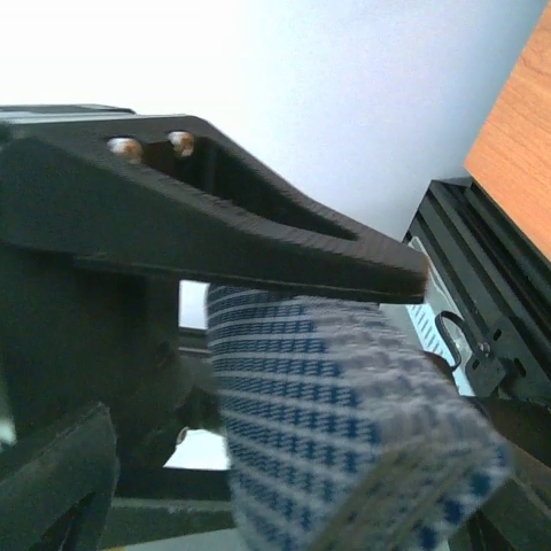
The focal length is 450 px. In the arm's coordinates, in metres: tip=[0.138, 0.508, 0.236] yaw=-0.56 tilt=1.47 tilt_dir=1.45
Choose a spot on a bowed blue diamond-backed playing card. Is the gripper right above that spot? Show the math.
Bowed blue diamond-backed playing card: at (359, 452)
Where the gripper would land: right of the picture
Gap right in the picture ≈ 0.046 m, after correcting for the viewing angle (in raw pixels, the point is left of the landing spot)
Gap up in the picture ≈ -0.017 m
Picture right, in the arm's axes = (cos(yaw), sin(yaw)) = (cos(-0.56), sin(-0.56)) = (0.847, -0.531)
Picture up, in the arm's axes = (-sin(yaw), cos(yaw)) = (0.531, 0.847)
Move = gap right × picture right + gap up × picture up = 0.046 × (0.847, -0.531) + (-0.017) × (0.531, 0.847) = (0.030, -0.039) m
Target = tip + move = (0.138, 0.508) + (0.030, -0.039) = (0.168, 0.469) m
Distance to move = √(0.030² + (-0.039)²) = 0.049 m
Lined up (within 0.02 m)? 0.049 ≥ 0.02, so no
